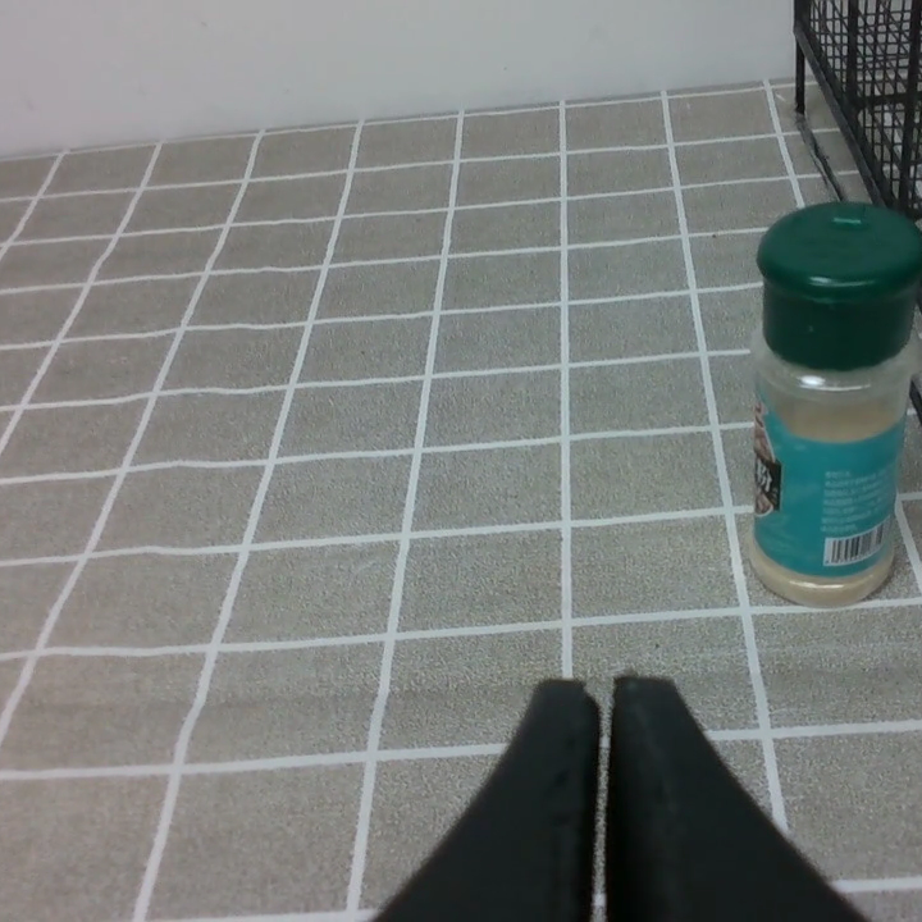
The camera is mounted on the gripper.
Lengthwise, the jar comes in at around 4.2 in.
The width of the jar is 1.4 in.
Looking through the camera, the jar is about 10.6 in away.
